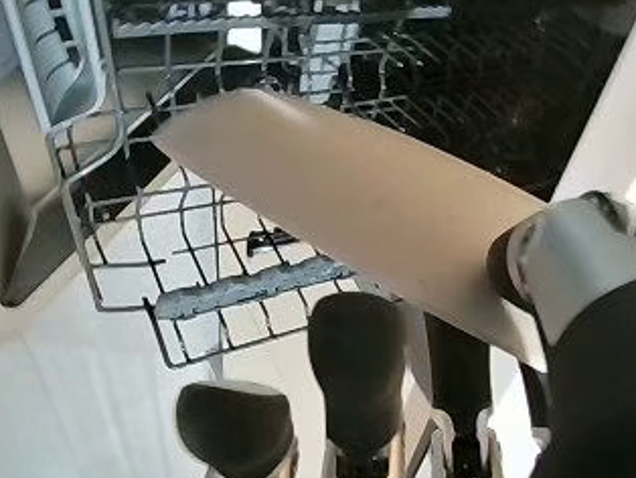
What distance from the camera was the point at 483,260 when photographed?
0.120 meters

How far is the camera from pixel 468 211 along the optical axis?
0.128 m

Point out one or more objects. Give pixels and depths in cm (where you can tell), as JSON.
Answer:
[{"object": "plate", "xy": [355, 209], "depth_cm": 13.1}, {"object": "wire rack", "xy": [171, 260]}]

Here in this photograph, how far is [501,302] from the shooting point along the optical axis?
0.117 metres

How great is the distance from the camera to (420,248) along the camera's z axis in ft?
0.407

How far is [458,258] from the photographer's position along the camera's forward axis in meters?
0.122

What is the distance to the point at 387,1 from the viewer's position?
0.487 metres

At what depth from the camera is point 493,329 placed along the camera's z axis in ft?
0.378
